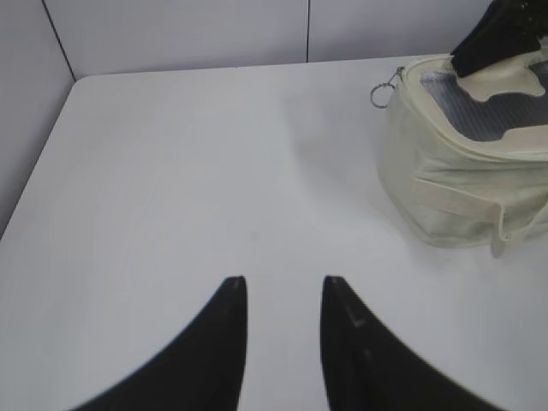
camera to the spot at pixel (271, 233) distance pls
1) 0.221 m 2) 0.468 m
2

In three-dimensional space, how far apart are the spot at pixel (294, 80) and the spot at pixel (376, 102)?
1) 0.062 m 2) 0.133 m 3) 0.284 m 4) 0.029 m
2

which is nearer, the spot at pixel (294, 80) or the spot at pixel (420, 167)
1) the spot at pixel (420, 167) 2) the spot at pixel (294, 80)
1

